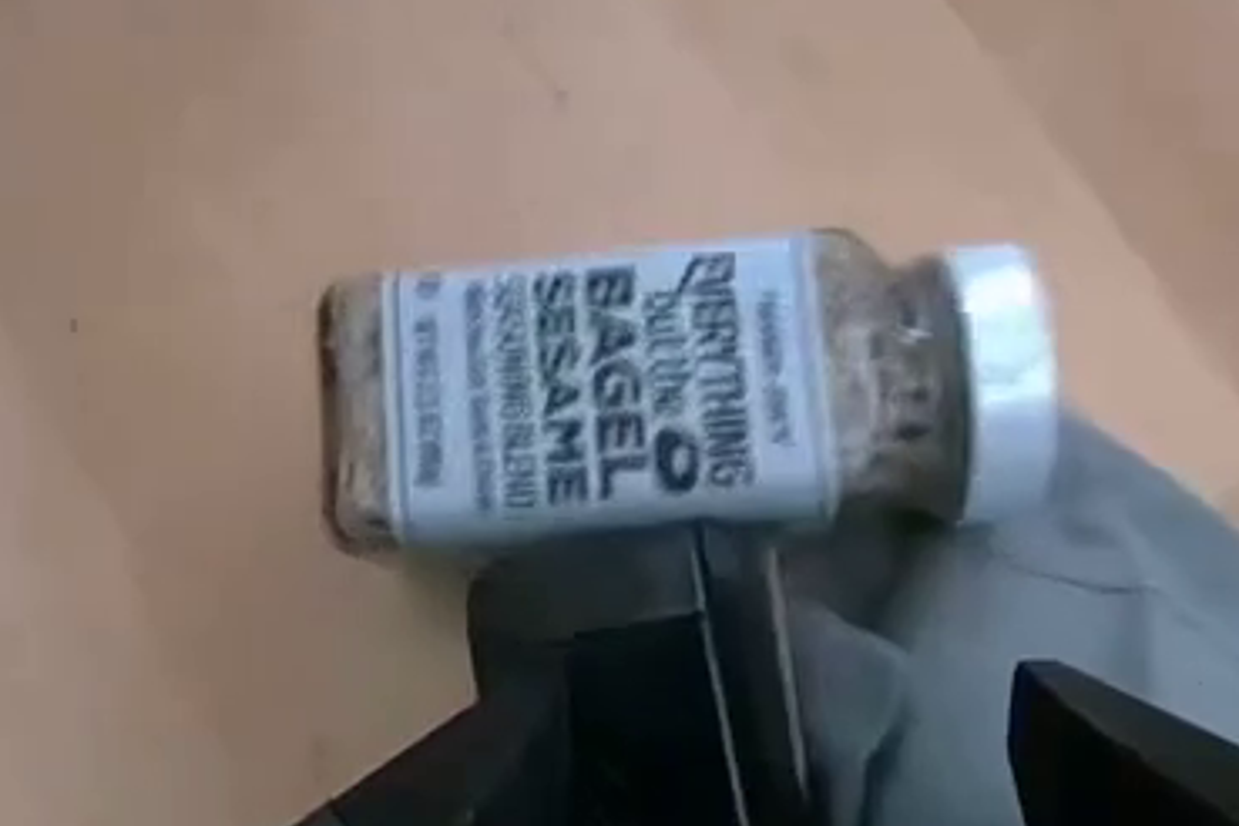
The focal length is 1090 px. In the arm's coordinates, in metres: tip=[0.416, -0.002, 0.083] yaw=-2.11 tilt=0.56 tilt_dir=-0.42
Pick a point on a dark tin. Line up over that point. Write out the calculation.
Dark tin: at (676, 810)
Going straight down, the gripper lands at: (778, 721)
Offset right in the picture ≈ -0.011 m
Offset up in the picture ≈ -0.009 m
Picture right, in the arm's axes = (cos(yaw), sin(yaw)) = (cos(-2.11), sin(-2.11)) = (-0.513, -0.858)
Picture up, in the arm's axes = (-sin(yaw), cos(yaw)) = (0.858, -0.513)
Move = offset right × picture right + offset up × picture up = -0.011 × (-0.513, -0.858) + (-0.009) × (0.858, -0.513) = (-0.002, 0.014) m
Goal = tip + move = (0.416, -0.002) + (-0.002, 0.014) = (0.414, 0.012) m
Distance to move = √((-0.002)² + 0.014²) = 0.014 m
Lined up before the move (within 0.02 m)? 0.014 < 0.02, so yes
